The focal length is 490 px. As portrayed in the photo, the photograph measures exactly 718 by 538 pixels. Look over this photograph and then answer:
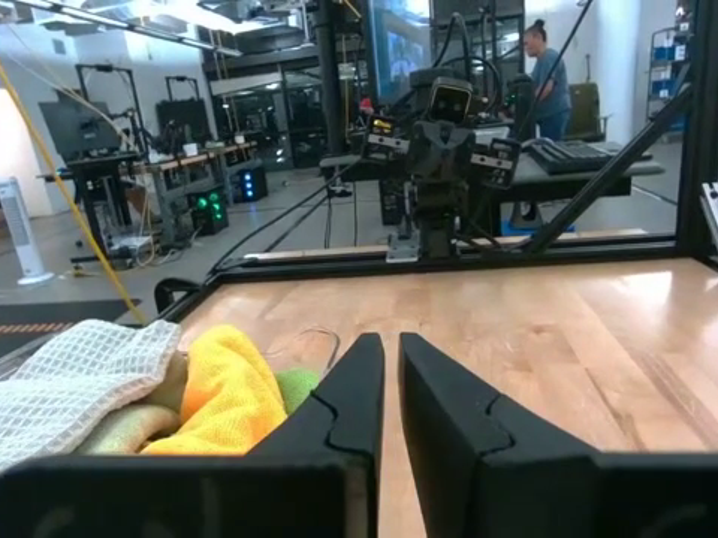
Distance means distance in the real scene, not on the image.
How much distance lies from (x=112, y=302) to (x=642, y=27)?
16.167 feet

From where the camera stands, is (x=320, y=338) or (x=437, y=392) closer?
(x=437, y=392)

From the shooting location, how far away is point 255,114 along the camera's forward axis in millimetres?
5227

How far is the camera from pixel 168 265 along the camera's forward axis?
4152 mm

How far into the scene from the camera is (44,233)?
197.04 inches

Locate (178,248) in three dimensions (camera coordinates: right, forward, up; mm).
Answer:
(-1754, 4655, 195)

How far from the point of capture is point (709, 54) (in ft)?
2.022

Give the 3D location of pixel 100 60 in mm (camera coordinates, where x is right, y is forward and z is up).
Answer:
(-2674, 4924, 2159)

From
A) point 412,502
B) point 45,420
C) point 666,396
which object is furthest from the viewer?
point 666,396

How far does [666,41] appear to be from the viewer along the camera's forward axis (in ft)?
13.963

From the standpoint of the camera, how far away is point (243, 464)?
3.5 cm

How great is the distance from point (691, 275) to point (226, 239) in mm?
4421

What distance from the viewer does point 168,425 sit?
1.077ft

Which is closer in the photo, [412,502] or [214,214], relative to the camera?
[412,502]

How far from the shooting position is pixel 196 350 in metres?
0.328

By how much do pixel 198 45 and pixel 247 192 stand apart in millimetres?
1582

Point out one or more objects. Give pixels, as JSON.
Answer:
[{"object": "person", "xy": [551, 75]}]

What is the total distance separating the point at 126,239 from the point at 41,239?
1.144 m
